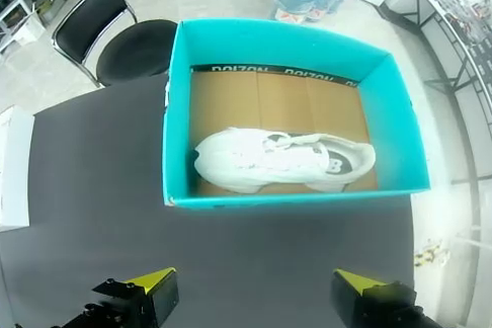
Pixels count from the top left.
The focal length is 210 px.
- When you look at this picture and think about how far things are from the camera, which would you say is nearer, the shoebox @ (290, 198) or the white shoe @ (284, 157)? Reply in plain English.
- In the comparison between the shoebox @ (290, 198) and the white shoe @ (284, 157), the closer to the camera is the shoebox.
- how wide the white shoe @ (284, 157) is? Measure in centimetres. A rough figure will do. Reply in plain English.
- The breadth of the white shoe @ (284, 157) is about 8 centimeters.
